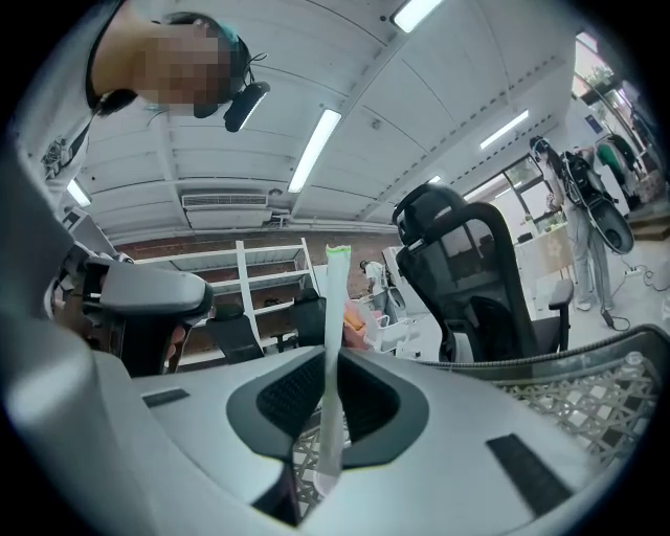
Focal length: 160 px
What's the depth to the point at [388, 207]?
(A) 8.07 m (B) 5.45 m (C) 3.68 m (D) 2.49 m
(C) 3.68 m
What's the depth to the point at [399, 165]?
(A) 4.92 m (B) 1.22 m (C) 0.61 m (D) 2.45 m
(D) 2.45 m
What's the depth to the point at [303, 328]?
(A) 1.89 m (B) 3.66 m
(A) 1.89 m
What's the depth to the point at [218, 197]?
(A) 0.69 m (B) 1.10 m (C) 1.76 m
(C) 1.76 m
